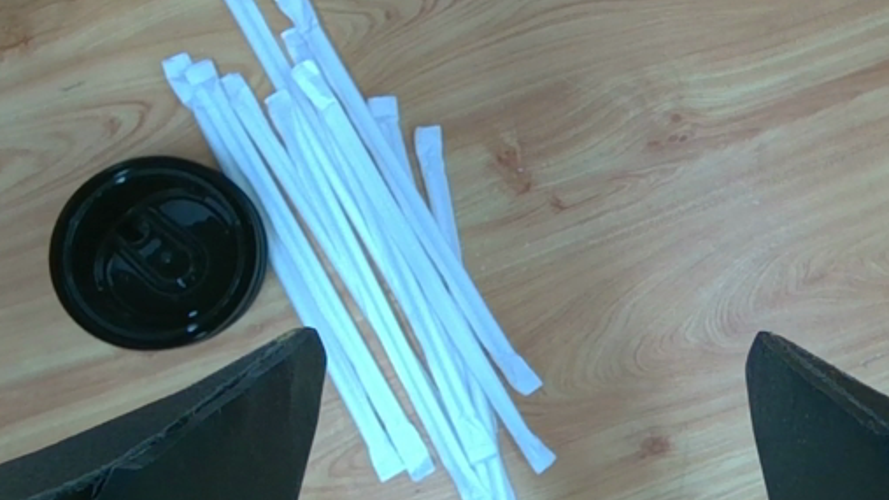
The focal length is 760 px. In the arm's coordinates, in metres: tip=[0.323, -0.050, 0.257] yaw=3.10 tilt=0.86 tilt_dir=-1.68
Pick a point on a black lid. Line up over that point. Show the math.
Black lid: at (156, 241)
Where the gripper would land: (499, 280)
Gap right in the image ≈ -0.165 m
Gap up in the image ≈ 0.019 m
Image right, in the arm's axes = (cos(yaw), sin(yaw)) = (cos(3.10), sin(3.10)) = (-0.999, 0.042)
Image up, in the arm's axes = (-sin(yaw), cos(yaw)) = (-0.042, -0.999)
Move = gap right * image right + gap up * image up = -0.165 * (-0.999, 0.042) + 0.019 * (-0.042, -0.999) = (0.164, -0.026) m
Goal = tip + move = (0.323, -0.050) + (0.164, -0.026) = (0.487, -0.076) m
Distance to move = sqrt(0.164^2 + (-0.026)^2) = 0.166 m
Lined up already (within 0.02 m)? 0.166 >= 0.02, so no
